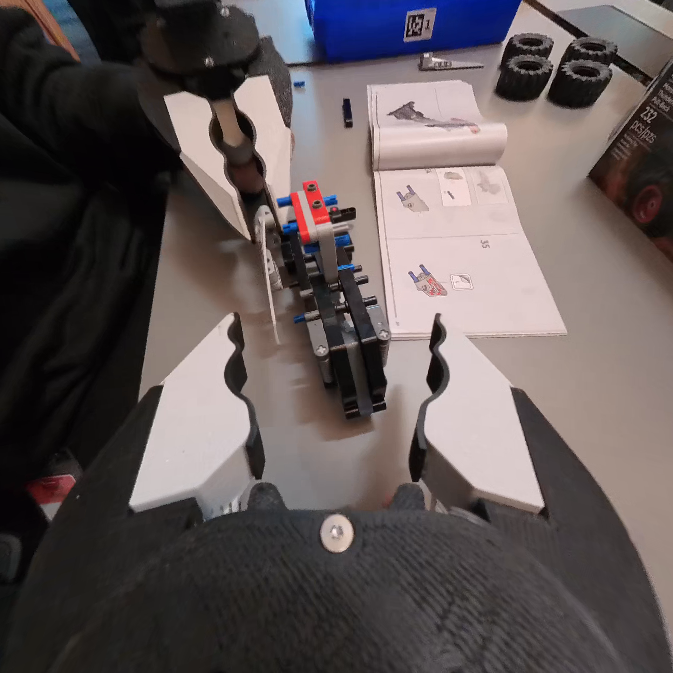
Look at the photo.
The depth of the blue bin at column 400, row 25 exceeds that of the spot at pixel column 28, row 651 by 35 cm.
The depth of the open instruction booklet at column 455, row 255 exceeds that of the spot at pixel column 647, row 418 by 7 cm.
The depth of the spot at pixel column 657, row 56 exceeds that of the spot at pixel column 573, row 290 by 16 cm.
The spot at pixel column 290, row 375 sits 20 cm from the camera.
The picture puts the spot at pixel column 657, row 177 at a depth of 23 cm.
